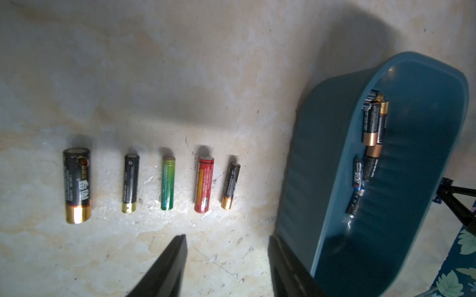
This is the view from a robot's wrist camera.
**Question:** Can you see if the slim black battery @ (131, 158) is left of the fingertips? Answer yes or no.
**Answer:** Yes.

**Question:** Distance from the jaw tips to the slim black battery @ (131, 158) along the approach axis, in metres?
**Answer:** 0.043 metres.

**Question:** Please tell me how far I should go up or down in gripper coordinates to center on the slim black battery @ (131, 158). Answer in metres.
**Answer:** 0.028 metres up.

